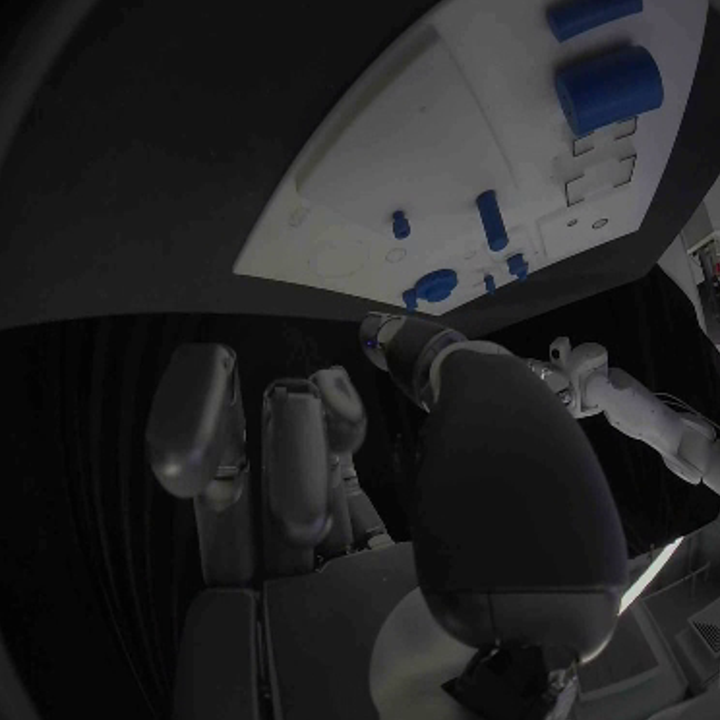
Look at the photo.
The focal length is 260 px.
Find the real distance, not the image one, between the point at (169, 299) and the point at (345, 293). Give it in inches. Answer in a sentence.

The distance separating the point at (169, 299) and the point at (345, 293) is roughly 8.2 inches.

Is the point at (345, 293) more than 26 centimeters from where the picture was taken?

Yes

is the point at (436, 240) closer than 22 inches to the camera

Yes

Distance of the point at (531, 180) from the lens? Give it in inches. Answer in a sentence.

The point at (531, 180) lies at roughly 7.0 inches from the camera.

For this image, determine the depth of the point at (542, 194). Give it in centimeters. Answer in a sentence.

Measured from the camera, the point at (542, 194) is 19.4 centimeters away.

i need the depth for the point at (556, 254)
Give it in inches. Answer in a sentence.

The distance between the lens and the point at (556, 254) is 12.1 inches.

